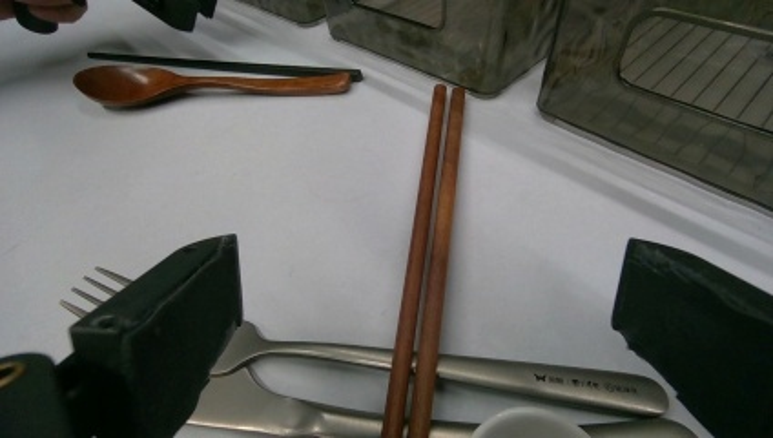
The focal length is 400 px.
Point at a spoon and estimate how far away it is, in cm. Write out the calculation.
Position in the image: (119, 86)
Endpoints: (77, 86), (349, 86)
Span in pixels = 349 - 77 = 272 px
Real span ≈ 17.8 cm
Distance from the camera = focal length × real span / span in pixels = 400 × 17.8 / 272 = 26.2 cm
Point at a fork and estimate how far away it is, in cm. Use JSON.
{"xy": [620, 393], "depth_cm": 11.8}
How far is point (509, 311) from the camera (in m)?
0.142
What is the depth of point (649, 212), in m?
0.164
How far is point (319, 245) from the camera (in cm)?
17.0
